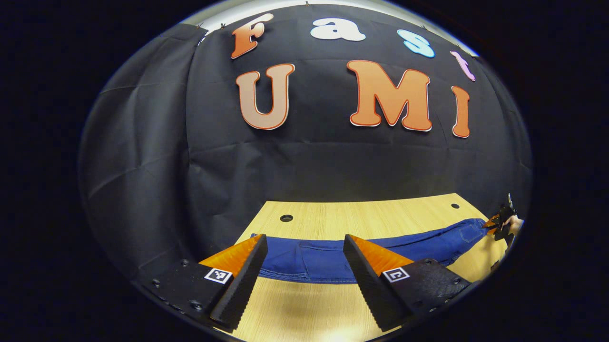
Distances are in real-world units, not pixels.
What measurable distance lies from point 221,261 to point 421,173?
2.729ft

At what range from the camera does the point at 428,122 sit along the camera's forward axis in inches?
17.88

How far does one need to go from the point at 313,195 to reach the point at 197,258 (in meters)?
0.847

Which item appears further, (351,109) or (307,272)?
(351,109)

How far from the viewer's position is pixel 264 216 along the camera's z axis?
680mm

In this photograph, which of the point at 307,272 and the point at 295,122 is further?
the point at 295,122

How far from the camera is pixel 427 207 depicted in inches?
22.94

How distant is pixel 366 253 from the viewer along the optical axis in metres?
0.102

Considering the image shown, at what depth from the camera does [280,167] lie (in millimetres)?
713

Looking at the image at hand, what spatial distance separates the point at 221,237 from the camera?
74.5cm

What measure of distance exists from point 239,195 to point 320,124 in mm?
582

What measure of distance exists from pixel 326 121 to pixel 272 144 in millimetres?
263

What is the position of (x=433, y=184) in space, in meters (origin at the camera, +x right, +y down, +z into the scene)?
(0.715, 0.061, 0.615)

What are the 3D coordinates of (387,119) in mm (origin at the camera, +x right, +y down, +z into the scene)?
(330, -243, 497)

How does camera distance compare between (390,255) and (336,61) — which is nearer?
(390,255)

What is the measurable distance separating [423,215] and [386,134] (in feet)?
1.559

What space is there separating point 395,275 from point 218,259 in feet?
0.402

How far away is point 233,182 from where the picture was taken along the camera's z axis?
29.20 inches

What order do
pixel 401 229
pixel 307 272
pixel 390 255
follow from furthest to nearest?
pixel 401 229
pixel 307 272
pixel 390 255

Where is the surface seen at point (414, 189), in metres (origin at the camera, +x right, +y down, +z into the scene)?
(0.591, 0.090, 0.653)

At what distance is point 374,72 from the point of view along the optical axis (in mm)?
403

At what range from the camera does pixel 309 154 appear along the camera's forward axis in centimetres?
65.2

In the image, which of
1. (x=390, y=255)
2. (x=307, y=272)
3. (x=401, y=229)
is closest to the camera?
(x=390, y=255)
